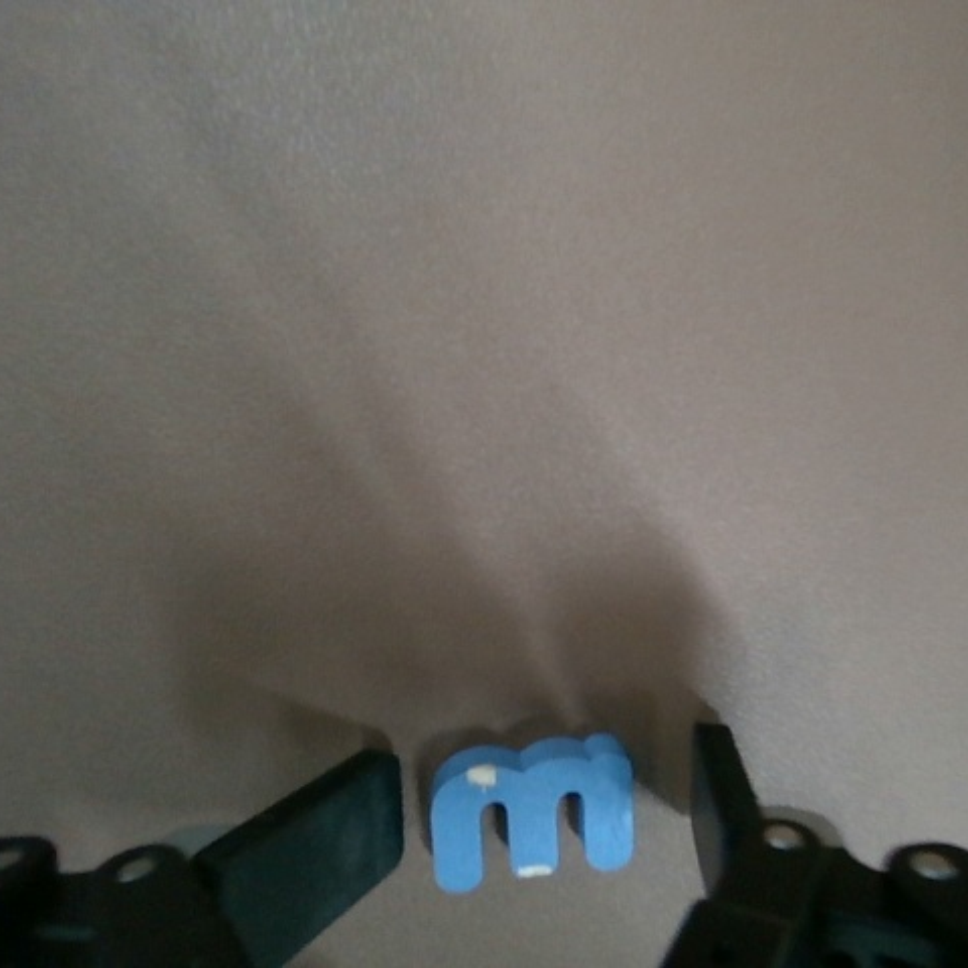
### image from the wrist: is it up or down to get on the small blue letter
up

